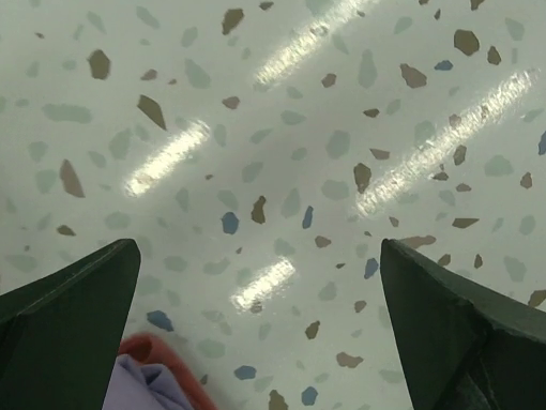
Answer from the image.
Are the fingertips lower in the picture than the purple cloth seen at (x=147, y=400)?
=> no
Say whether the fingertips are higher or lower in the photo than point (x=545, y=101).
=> lower
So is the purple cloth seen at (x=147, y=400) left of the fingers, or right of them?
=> left
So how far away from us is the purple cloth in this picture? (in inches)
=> about 9.9 inches
